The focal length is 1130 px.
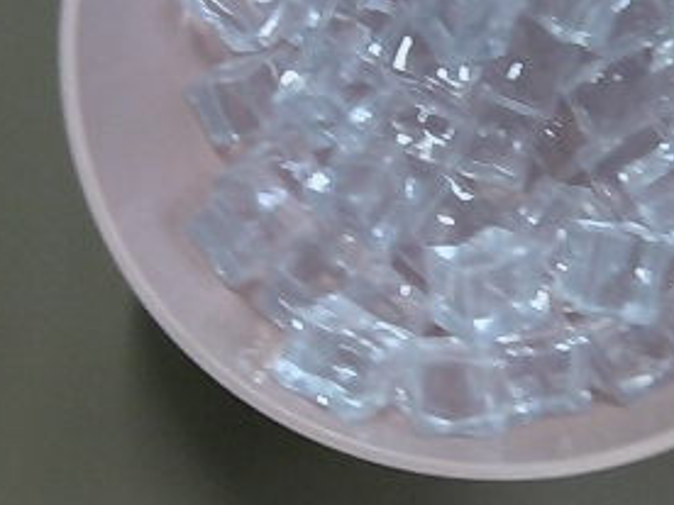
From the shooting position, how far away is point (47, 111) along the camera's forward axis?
37.2 cm

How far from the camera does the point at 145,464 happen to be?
1.169 feet

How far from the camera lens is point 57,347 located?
1.194 ft

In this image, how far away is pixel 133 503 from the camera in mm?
356

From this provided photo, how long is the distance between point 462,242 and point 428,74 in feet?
0.160

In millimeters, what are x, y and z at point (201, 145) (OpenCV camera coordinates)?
(-35, -28, 306)

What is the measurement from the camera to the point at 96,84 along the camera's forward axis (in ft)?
0.895

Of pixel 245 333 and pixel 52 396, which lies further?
pixel 52 396

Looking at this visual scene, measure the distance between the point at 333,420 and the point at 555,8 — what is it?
0.403ft

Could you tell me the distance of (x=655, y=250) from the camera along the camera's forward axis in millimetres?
274

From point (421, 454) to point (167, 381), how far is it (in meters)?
0.130

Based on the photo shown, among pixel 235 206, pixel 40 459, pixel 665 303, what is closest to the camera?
pixel 665 303

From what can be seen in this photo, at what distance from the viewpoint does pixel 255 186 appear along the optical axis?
0.980 feet

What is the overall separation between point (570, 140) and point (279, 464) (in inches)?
5.29

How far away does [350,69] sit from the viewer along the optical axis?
1.009ft

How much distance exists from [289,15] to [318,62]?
0.049 feet

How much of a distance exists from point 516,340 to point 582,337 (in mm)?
17

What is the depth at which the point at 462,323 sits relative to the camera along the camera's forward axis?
0.282 metres

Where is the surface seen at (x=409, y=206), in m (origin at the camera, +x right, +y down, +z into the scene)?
(0.019, -0.012, 0.303)

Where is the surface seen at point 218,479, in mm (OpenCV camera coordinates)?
(-36, 70, 353)

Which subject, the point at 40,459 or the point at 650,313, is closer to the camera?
the point at 650,313

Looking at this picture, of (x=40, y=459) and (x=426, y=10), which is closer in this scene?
(x=426, y=10)

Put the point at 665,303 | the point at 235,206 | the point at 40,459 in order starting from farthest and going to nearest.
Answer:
the point at 40,459, the point at 235,206, the point at 665,303
